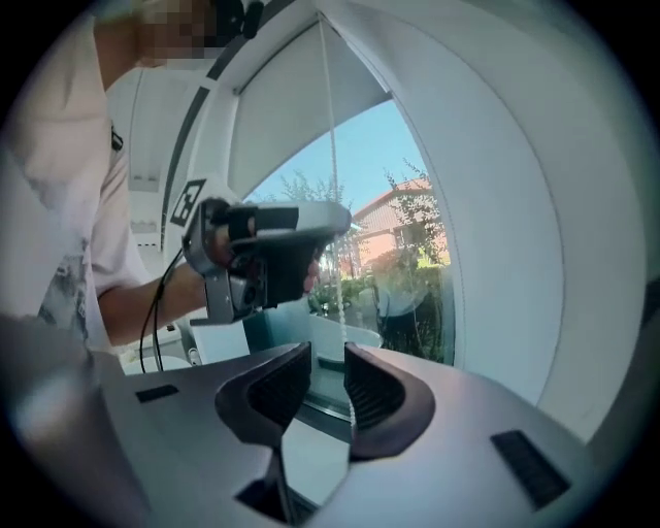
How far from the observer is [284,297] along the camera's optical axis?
0.548 feet

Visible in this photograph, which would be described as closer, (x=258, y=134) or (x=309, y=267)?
(x=309, y=267)

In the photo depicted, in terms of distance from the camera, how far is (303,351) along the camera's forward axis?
9.2cm

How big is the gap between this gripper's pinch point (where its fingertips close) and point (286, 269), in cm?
8.0

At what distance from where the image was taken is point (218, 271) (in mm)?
126

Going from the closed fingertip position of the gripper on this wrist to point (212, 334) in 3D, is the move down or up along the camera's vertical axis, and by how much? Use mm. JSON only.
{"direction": "down", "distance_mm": 265}

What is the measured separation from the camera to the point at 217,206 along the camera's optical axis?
0.12 m

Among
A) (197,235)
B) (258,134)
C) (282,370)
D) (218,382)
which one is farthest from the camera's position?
(258,134)

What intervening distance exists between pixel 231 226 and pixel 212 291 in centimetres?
6.5

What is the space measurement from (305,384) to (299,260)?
0.351ft

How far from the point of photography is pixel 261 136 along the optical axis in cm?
46.4

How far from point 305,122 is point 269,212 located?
434mm

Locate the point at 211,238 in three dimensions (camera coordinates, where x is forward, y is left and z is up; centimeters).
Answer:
(12.2, 10.8, 2.5)

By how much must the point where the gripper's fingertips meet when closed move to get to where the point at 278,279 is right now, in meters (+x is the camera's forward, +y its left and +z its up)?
(0.054, 0.047, 0.037)

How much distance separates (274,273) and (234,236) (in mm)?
55

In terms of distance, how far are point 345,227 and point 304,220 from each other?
34mm

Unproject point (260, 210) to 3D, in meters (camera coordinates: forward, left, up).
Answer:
(0.117, 0.056, 0.045)

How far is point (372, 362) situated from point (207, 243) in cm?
15.7

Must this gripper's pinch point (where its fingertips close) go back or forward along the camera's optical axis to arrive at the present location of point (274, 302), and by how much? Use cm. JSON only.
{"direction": "forward", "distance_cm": 6.3}

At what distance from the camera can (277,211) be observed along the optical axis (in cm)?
11.7

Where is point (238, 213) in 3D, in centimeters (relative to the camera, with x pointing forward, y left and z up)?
(12.3, 8.0, 4.5)

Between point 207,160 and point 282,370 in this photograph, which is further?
point 207,160

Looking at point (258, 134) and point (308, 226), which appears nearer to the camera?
point (308, 226)

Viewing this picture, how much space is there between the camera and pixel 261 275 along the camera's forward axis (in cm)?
15.5

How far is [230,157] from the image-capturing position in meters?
0.61

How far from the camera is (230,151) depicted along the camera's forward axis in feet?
2.04

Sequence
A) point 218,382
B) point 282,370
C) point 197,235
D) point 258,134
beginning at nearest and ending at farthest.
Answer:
point 218,382
point 282,370
point 197,235
point 258,134
